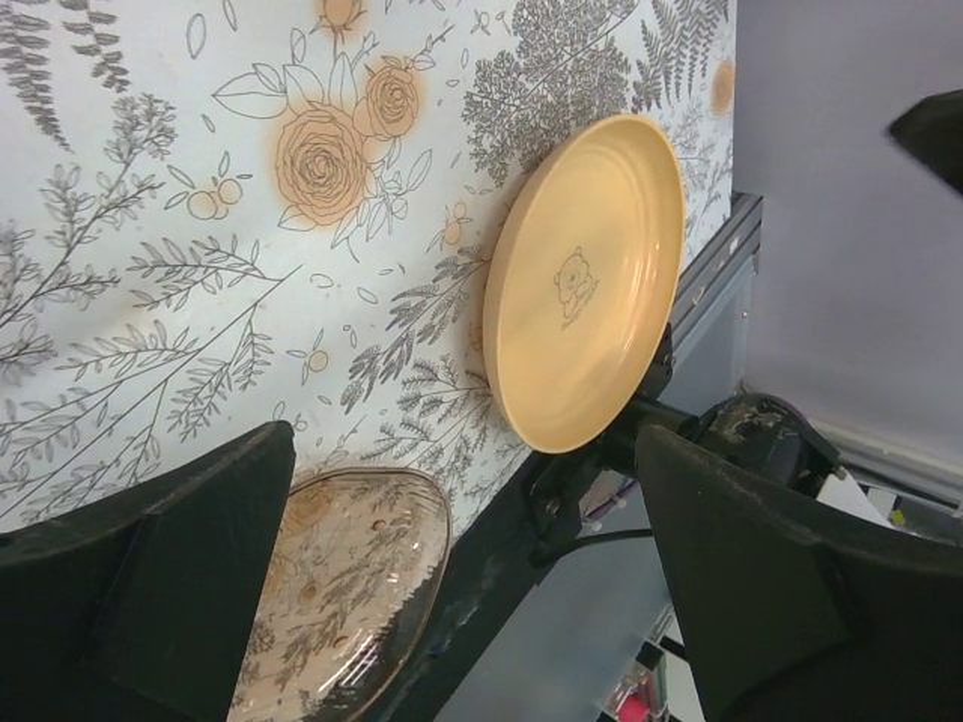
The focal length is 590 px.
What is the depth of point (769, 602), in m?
0.085
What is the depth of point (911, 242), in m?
0.507
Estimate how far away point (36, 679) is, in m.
0.065
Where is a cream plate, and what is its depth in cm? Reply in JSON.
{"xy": [583, 277], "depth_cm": 36.9}
